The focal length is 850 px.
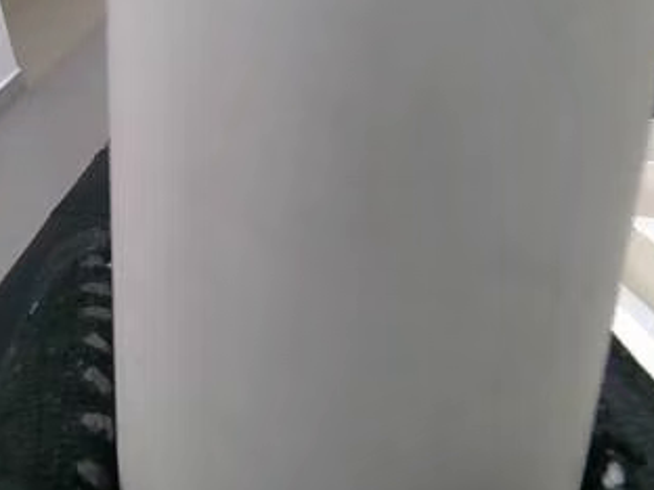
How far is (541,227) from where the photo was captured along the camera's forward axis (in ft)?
0.20

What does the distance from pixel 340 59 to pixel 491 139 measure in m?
0.01

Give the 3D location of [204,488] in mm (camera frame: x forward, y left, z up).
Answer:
(55, 8, -16)

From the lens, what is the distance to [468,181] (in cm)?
5.7

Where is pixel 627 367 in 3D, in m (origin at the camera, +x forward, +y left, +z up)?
(0.076, -0.025, -0.010)

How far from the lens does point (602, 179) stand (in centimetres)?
6.2

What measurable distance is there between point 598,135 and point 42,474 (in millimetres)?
45

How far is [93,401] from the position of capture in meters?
0.06

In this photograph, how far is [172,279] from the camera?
55mm

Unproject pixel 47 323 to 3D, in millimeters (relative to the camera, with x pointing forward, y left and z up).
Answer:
(68, 23, -7)

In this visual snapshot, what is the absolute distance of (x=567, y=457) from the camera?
61mm

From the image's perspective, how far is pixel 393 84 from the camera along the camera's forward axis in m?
0.06

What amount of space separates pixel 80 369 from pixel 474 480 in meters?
0.03

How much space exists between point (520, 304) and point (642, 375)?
2.3 cm

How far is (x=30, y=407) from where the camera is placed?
0.06 metres

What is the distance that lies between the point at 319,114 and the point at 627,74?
22mm

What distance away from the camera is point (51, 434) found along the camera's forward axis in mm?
59
